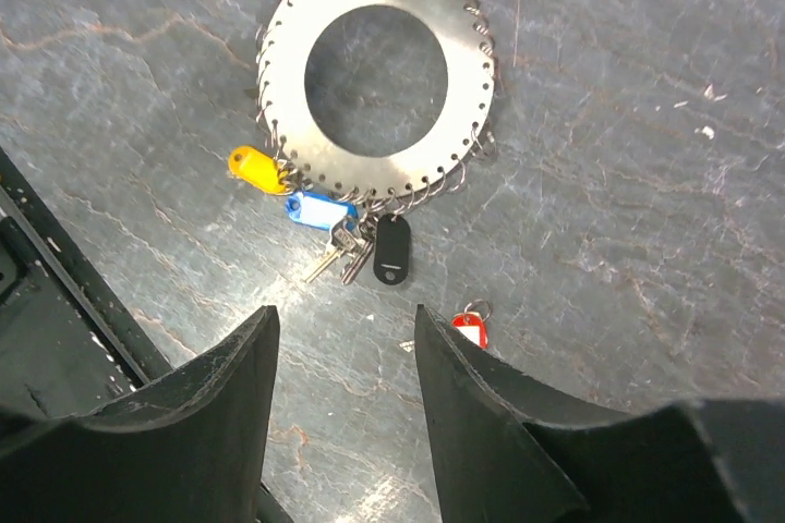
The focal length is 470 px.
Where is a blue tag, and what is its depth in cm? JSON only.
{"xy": [314, 209], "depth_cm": 30.8}
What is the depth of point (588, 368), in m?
0.277
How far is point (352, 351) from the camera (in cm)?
30.2
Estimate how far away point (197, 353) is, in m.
0.319
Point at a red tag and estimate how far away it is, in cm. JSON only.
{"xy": [468, 318], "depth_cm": 28.8}
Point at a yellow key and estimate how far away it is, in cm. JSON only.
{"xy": [253, 166], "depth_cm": 31.7}
